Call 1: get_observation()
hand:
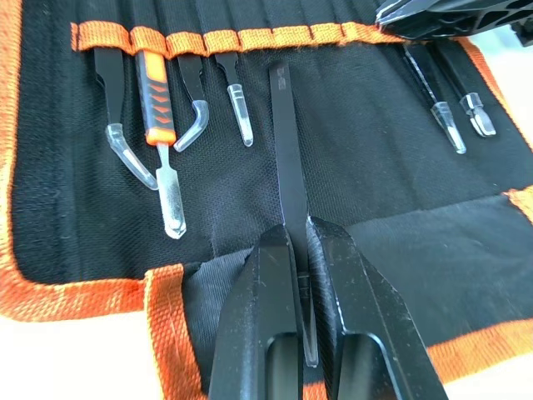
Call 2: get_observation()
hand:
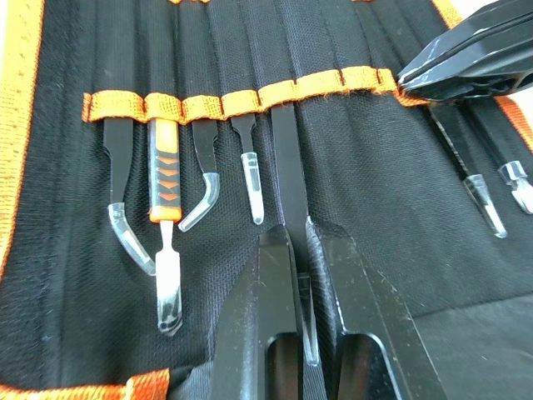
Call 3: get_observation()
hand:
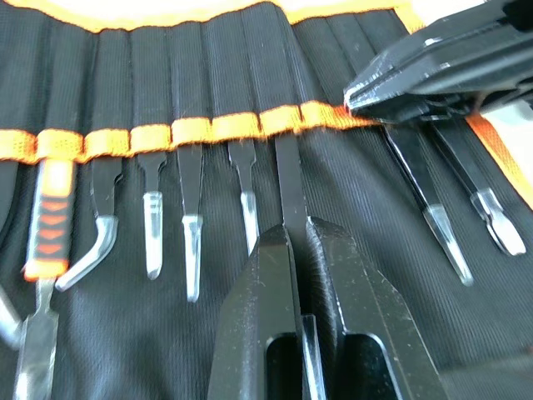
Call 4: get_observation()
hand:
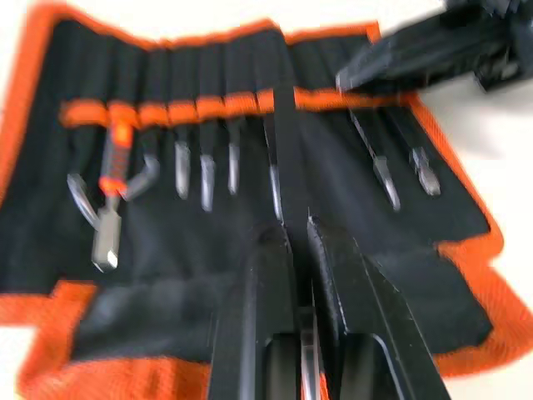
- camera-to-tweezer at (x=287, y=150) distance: 111 millimetres
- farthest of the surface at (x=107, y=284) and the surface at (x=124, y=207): the surface at (x=124, y=207)
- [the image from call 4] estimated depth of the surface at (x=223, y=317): 62 millimetres
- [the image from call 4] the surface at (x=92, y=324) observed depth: 115 millimetres
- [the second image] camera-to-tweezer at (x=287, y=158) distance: 115 millimetres
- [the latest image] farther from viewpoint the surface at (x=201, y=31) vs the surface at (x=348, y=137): the surface at (x=201, y=31)
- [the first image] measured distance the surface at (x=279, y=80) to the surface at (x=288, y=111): 17 millimetres
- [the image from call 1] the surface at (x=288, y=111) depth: 128 millimetres
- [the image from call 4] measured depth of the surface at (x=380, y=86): 164 millimetres
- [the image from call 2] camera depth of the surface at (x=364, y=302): 63 millimetres
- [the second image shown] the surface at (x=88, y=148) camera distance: 113 millimetres
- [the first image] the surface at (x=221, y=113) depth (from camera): 128 millimetres
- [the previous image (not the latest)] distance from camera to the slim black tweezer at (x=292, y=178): 109 millimetres
